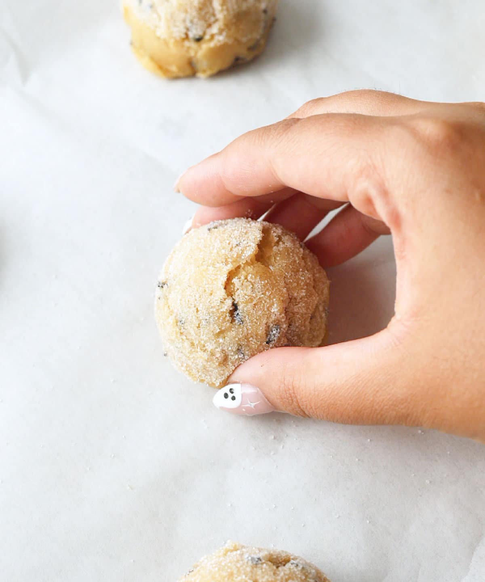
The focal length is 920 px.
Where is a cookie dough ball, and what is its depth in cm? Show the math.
Location: (238, 297)
Endpoints: (160, 330), (318, 264)
Span in the image = sqrt((318 - 160)^2 + (330 - 264)^2) = 171 px
Physical span ≈ 4.8 cm
Distance from the camera = focal length * physical span / span in the image = 920 * 4.8 / 171 = 25.8 cm
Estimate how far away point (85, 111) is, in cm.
32.4
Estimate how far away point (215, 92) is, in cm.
32.5
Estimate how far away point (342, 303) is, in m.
0.29
